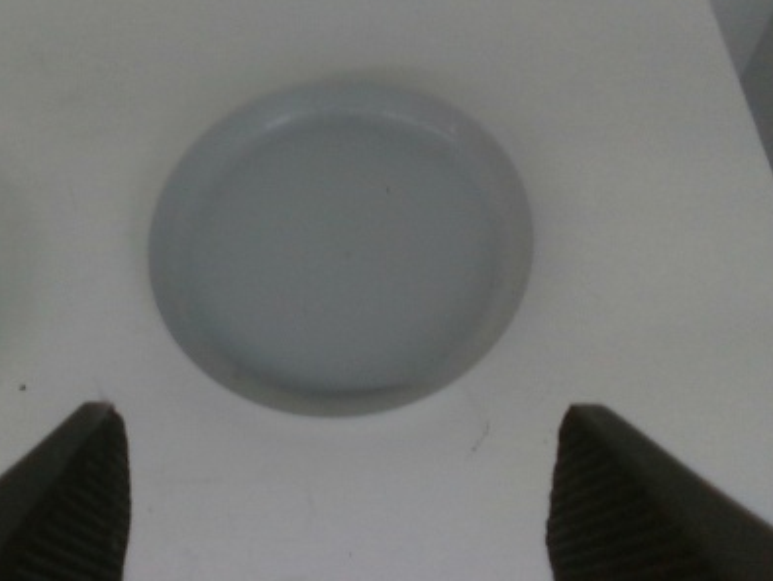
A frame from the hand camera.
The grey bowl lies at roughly 440 millimeters from the camera.
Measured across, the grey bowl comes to 184 millimeters.
